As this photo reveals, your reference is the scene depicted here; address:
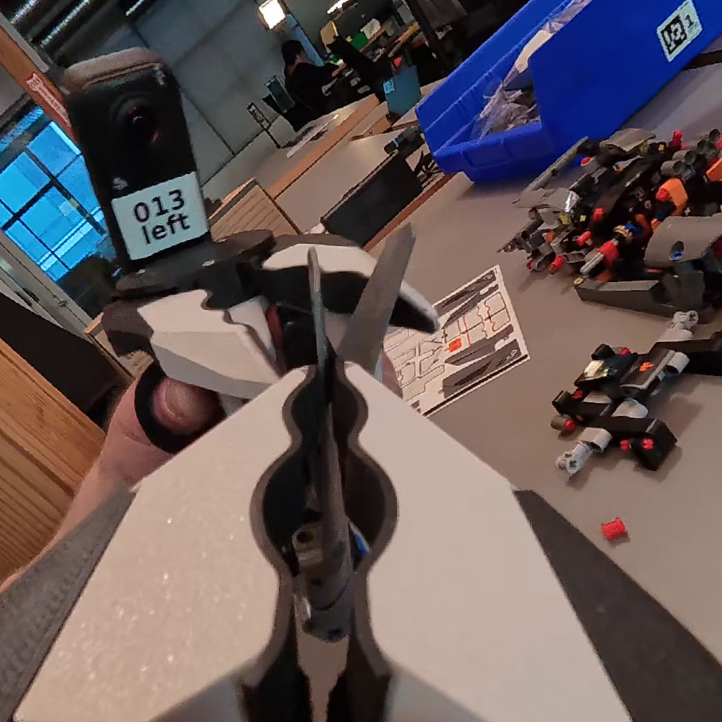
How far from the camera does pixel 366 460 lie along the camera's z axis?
0.331ft

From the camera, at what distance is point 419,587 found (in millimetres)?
77

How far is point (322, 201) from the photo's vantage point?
1.350 meters

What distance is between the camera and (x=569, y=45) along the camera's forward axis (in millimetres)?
551

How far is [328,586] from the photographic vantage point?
0.156 meters

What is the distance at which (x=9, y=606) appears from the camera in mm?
71

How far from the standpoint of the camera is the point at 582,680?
2.61 inches

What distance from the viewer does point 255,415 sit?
4.37 inches

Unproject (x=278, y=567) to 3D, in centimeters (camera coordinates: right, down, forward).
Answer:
(-1.1, 2.7, 8.0)

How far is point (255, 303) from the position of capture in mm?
274
